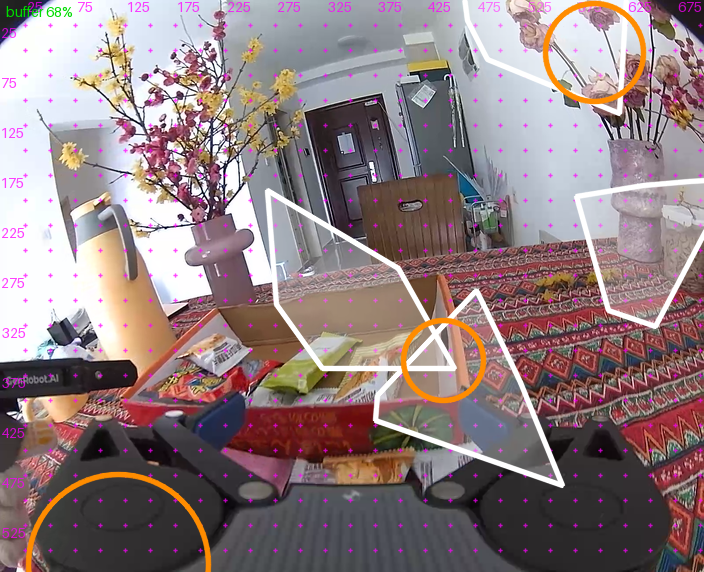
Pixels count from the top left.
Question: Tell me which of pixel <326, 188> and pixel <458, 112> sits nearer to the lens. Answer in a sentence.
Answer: Of pixel <326, 188> and pixel <458, 112>, the one in front from the camera's view is pixel <458, 112>.

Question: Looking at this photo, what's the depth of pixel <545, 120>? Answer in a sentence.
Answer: Relative to the camera, pixel <545, 120> sits at a depth of 0.97 m.

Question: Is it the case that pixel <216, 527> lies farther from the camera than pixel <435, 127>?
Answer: no

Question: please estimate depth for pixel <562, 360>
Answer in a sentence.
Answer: The z-distance from the camera to pixel <562, 360> is 0.29 m.

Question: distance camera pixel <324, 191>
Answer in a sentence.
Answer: Along the camera's viewing axis, pixel <324, 191> is 4.64 m out.

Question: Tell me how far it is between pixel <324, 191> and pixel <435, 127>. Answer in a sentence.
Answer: Going straight from pixel <324, 191> to pixel <435, 127> covers 2.36 m.

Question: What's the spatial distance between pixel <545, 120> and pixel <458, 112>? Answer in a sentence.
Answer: The segment joining pixel <545, 120> and pixel <458, 112> has a length of 1.88 m.

